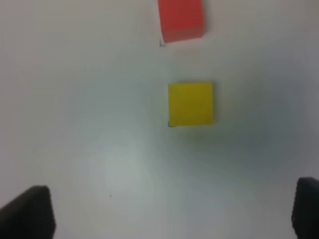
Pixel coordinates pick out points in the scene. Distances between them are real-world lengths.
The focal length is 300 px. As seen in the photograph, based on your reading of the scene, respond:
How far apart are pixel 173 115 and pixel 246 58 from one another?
102 mm

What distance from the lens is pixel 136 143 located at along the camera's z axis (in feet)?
1.029

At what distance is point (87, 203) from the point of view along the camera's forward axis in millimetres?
319

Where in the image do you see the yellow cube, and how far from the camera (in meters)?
(191, 104), 0.273 meters

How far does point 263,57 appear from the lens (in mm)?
307

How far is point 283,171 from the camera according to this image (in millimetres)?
302

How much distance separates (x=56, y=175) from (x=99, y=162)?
1.87 inches

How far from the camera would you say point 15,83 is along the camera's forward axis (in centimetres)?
32.5

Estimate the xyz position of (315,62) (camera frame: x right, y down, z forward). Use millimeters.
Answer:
(156, -59, 302)

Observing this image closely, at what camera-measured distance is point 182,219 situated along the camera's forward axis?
0.310 meters

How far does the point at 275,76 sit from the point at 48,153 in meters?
0.247

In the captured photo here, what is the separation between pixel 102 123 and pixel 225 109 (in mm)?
129

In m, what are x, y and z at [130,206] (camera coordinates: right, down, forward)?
(-0.029, 0.089, 0.315)

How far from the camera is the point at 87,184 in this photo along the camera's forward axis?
316 millimetres

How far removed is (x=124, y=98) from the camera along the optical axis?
31.5 centimetres

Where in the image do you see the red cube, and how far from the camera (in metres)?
[181, 20], 0.276 metres
